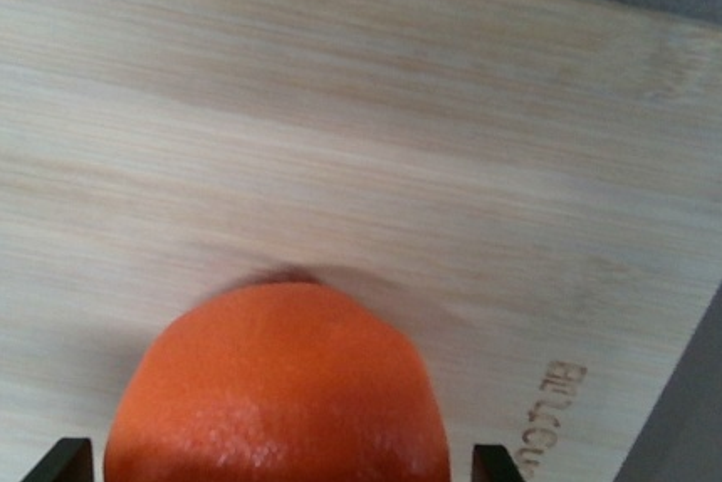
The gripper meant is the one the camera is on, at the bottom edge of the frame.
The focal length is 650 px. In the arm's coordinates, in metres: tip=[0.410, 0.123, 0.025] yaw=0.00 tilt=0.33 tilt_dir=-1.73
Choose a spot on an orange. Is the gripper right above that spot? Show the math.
Orange: at (276, 462)
Spot straight below the gripper: (283, 479)
Error right in the image ≈ 0.004 m
Error up in the image ≈ 0.038 m
Image right, in the arm's axes = (cos(yaw), sin(yaw)) = (cos(0.00), sin(0.00)) = (1.000, 0.000)
Image up, in the arm's axes = (-sin(yaw), cos(yaw)) = (0.000, 1.000)
Move = error right · image right + error up · image up = 0.004 · (1.000, 0.000) + 0.038 · (0.000, 1.000) = (0.004, 0.038) m
Goal = tip + move = (0.410, 0.123) + (0.004, 0.038) = (0.414, 0.161) m
Length of the move = √(0.004² + 0.038²) = 0.038 m
Lined up (within 0.02 m)? 0.038 ≥ 0.02, so no
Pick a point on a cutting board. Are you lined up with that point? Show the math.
Cutting board: at (74, 113)
Spot straight below the gripper: (283, 479)
Error right in the image ≈ -0.044 m
Error up in the image ≈ 0.090 m
Image right, in the arm's axes = (cos(yaw), sin(yaw)) = (cos(0.00), sin(0.00)) = (1.000, 0.000)
Image up, in the arm's axes = (-sin(yaw), cos(yaw)) = (0.000, 1.000)
Move = error right · image right + error up · image up = -0.044 · (1.000, 0.000) + 0.090 · (0.000, 1.000) = (-0.044, 0.090) m
Goal = tip + move = (0.410, 0.123) + (-0.044, 0.090) = (0.366, 0.213) m
Length of the move = √((-0.044)² + 0.090²) = 0.100 m
Lined up (within 0.02 m)? 0.100 ≥ 0.02, so no
